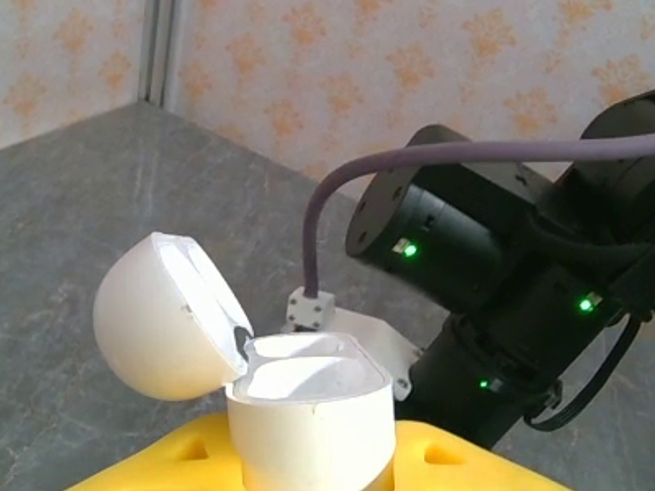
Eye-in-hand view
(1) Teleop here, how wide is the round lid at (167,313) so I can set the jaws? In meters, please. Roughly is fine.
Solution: 0.02
